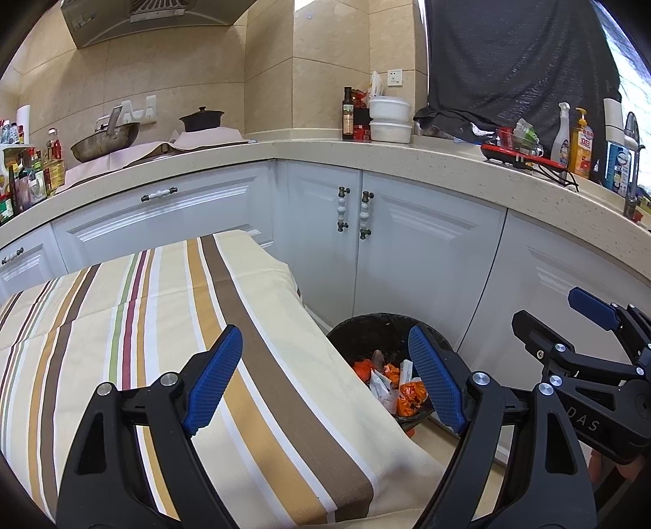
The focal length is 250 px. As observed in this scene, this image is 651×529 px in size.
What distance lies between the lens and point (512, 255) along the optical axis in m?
0.355

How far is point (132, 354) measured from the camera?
8.24 inches

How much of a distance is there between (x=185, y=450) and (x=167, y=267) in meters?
0.418

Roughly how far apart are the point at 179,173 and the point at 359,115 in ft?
2.414

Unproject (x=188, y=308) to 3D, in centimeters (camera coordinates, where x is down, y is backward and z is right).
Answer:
(5.9, -29.1, -18.1)

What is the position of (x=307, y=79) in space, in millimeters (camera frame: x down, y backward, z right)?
(-745, -823, -79)

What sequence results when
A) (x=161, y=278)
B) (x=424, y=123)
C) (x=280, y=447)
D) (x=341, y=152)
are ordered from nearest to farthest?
(x=280, y=447)
(x=161, y=278)
(x=341, y=152)
(x=424, y=123)

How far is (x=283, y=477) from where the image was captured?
12.8 cm

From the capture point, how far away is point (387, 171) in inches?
18.92

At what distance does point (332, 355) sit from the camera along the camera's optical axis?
23.7 centimetres

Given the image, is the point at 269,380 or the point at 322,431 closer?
the point at 322,431

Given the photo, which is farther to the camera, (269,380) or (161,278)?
(161,278)

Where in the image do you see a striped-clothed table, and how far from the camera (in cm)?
(143, 305), 28.6 cm

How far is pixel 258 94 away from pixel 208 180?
0.635 metres

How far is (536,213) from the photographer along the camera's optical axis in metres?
0.277

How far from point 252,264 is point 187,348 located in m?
0.189

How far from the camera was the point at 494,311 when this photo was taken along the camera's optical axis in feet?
1.342

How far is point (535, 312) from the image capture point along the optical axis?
13.23 inches
